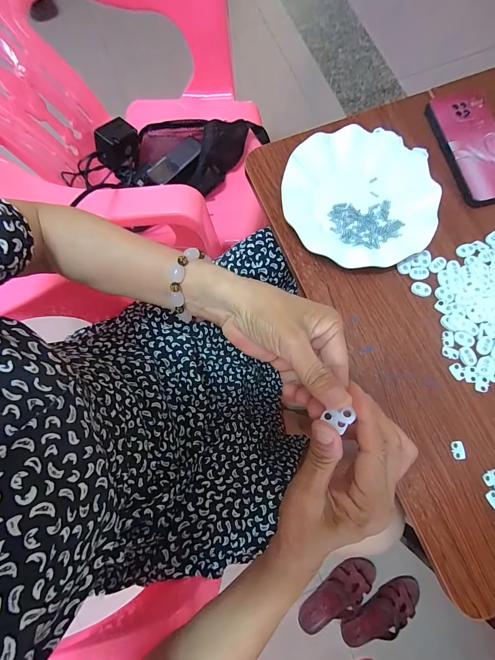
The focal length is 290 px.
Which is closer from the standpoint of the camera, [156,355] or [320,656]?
[156,355]

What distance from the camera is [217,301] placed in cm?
22.9

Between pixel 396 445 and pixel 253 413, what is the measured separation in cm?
34.3

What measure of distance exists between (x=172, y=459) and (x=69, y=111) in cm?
66.9

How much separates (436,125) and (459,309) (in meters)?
0.270

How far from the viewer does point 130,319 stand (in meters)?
0.469

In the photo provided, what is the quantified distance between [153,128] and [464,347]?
2.453ft

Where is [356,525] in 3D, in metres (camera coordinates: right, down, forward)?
(0.071, 0.128, 0.180)

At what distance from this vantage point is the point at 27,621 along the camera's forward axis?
15.8 centimetres

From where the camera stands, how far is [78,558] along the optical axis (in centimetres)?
20.3

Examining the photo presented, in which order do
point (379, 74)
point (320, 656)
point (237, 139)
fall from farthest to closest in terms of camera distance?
point (379, 74), point (320, 656), point (237, 139)

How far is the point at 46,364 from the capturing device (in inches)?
9.08

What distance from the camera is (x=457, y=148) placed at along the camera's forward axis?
1.281 ft

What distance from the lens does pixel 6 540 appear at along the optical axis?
6.71 inches

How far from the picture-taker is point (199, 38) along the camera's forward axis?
0.694 metres

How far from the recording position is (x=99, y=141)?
64.4 centimetres

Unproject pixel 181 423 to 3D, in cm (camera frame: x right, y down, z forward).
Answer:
(-9.6, 14.0, 42.5)

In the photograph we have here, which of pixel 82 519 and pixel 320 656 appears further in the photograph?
pixel 320 656

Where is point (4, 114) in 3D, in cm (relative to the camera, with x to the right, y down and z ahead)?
(-38.5, -33.8, 50.7)

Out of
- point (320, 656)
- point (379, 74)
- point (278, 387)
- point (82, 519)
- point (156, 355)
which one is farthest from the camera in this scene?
point (379, 74)

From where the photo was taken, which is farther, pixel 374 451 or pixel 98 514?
pixel 98 514

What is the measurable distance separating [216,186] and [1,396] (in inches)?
23.04

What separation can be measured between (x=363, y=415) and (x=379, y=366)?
0.512ft
